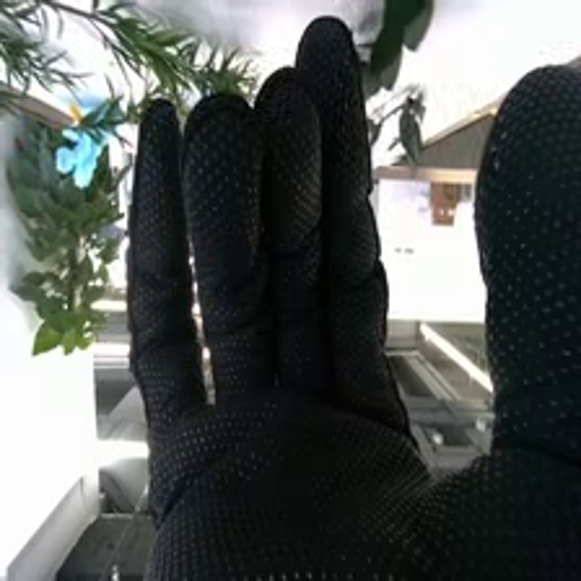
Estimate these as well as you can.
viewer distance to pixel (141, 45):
11.2 centimeters.
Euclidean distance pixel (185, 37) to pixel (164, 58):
1.2 centimeters.
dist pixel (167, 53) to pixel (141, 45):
1.0 centimeters.
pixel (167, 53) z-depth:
11.9 centimeters.
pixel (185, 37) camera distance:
12.5 centimeters.
